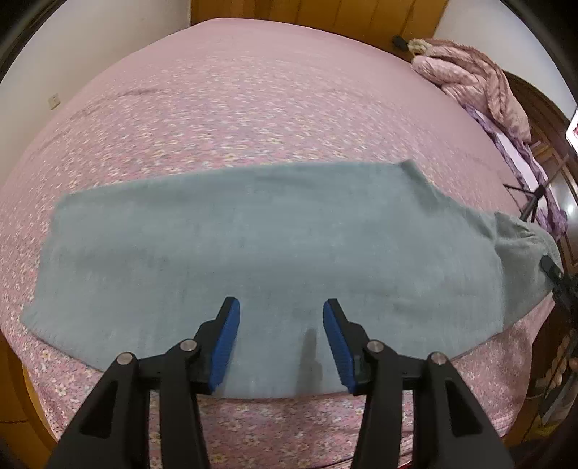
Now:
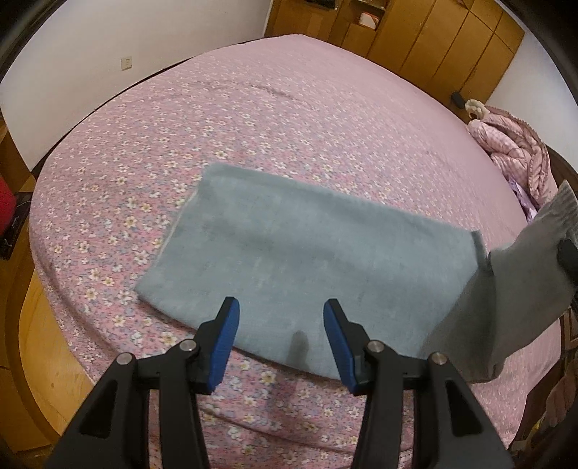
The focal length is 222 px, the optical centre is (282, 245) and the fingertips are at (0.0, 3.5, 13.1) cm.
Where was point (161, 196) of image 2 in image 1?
[35, 240]
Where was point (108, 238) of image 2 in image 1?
[15, 286]
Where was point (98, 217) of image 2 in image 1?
[9, 270]
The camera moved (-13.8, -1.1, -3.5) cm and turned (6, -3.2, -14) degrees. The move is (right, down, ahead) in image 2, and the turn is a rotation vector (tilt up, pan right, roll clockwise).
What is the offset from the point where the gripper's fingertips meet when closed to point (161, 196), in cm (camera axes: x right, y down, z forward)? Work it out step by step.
Same point in image 1: (35, 240)
Lens distortion: too large to triangulate
Estimated depth ≈ 16.8 cm
Right of the camera ≈ -10.4 cm
Down from the camera ≈ -4.2 cm
Offset = (right, down, depth) - fingertips = (-10.4, -4.2, 16.8) - (0.0, 3.5, 13.1) = (-10.4, -7.7, 3.7) cm
Is that point where the fingertips would close? no
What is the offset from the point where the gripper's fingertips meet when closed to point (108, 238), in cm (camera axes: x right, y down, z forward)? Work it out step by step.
Same point in image 1: (15, 286)
Lens distortion: too large to triangulate
Estimated depth ≈ 13.9 cm
Right of the camera ≈ -14.1 cm
Down from the camera ≈ -0.5 cm
Offset = (right, down, depth) - fingertips = (-14.1, -0.5, 13.9) - (0.0, 3.5, 13.1) = (-14.1, -4.0, 0.8) cm
Is that point where the fingertips would close? no
